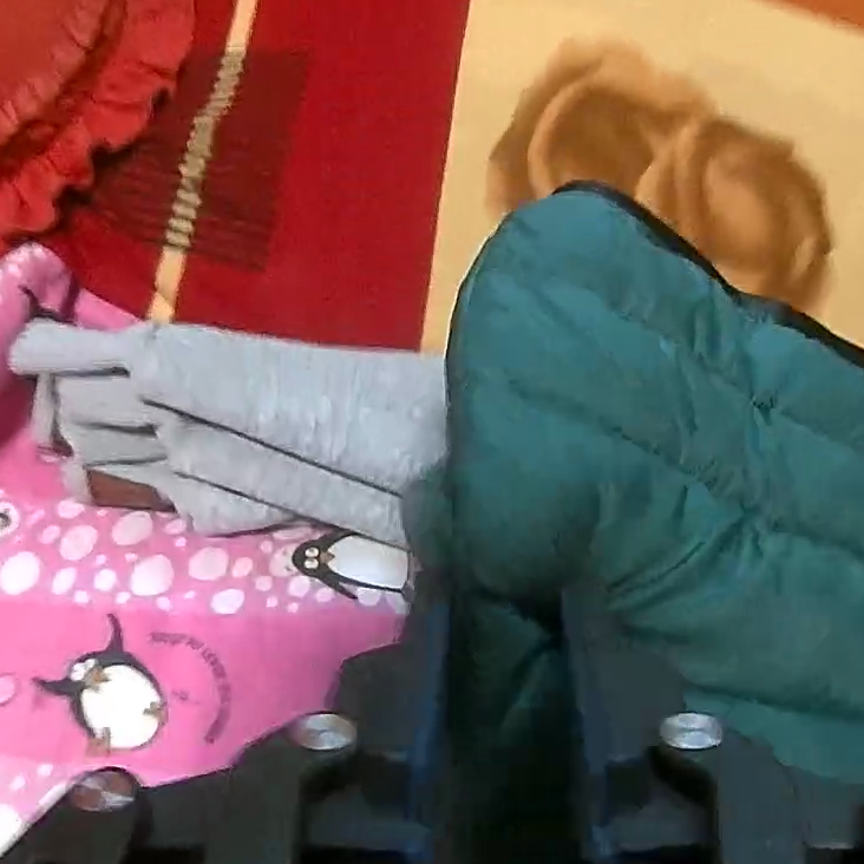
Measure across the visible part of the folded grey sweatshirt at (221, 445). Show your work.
Real size ~ 8.7 cm
Endpoints: (210, 534), (236, 332)
Size in the image = sqrt((236 - 210)**2 + (534 - 332)**2) = 204 px
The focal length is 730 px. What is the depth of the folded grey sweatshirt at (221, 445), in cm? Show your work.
Depth = focal length * real size / size in the image = 730 * 8.7 / 204 = 31.1 cm
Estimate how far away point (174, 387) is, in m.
0.274
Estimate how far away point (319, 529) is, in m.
0.314
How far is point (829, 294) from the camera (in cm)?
39.7
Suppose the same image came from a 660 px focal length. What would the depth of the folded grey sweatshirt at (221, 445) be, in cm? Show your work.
Depth = focal length * real size / size in the image = 660 * 8.7 / 204 = 28.1 cm
